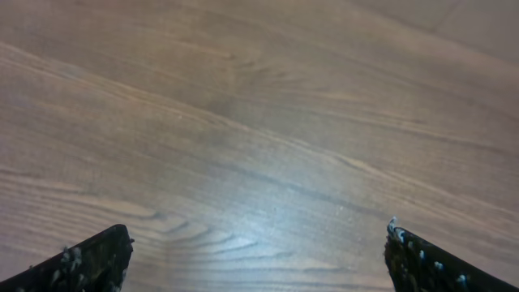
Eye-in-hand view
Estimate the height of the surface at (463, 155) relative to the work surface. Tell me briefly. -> It's 0 millimeters up.
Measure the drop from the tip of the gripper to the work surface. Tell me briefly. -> The drop is 263 millimeters.
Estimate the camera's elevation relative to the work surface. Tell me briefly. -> The camera is at 362 millimeters.
